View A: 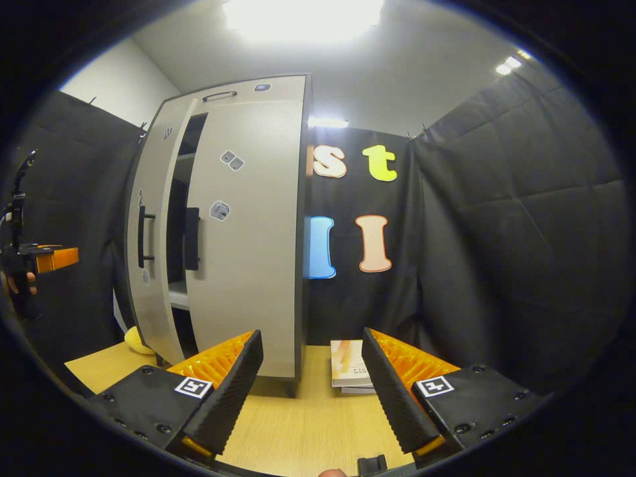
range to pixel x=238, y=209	43.9cm
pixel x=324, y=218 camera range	92.5cm
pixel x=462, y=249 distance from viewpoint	76.2cm
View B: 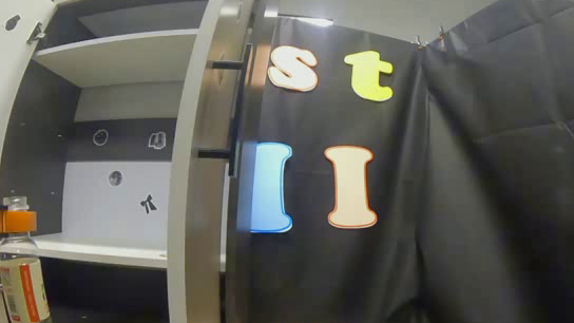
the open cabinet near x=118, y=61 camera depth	71.1cm
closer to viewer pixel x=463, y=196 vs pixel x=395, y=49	pixel x=463, y=196
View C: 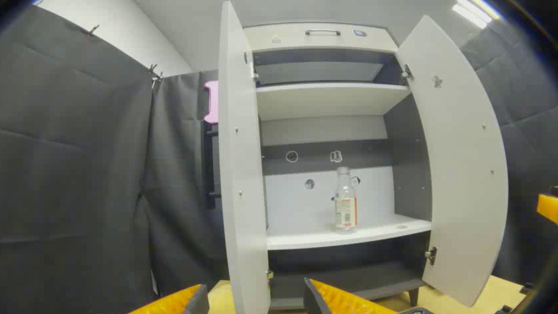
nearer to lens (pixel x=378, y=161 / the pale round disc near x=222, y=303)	the pale round disc near x=222, y=303
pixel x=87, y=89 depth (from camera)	61.3cm
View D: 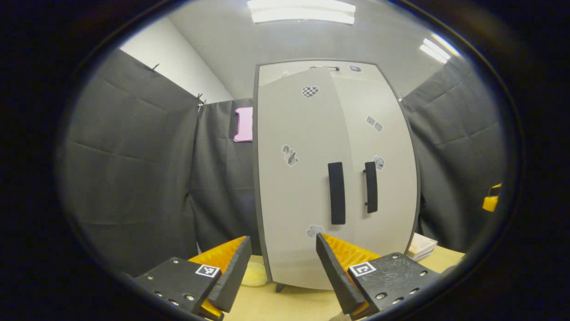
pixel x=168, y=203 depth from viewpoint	64.4cm
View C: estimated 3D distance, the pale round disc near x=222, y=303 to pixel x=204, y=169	70.3cm
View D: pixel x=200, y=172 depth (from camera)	89.8cm
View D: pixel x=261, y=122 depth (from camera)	45.0cm
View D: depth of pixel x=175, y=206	68.4cm
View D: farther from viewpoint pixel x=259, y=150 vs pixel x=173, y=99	pixel x=173, y=99
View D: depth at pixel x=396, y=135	37.1cm
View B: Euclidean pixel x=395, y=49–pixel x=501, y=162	79.3cm
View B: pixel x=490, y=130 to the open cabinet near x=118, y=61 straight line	102.6cm
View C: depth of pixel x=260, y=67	69.8cm
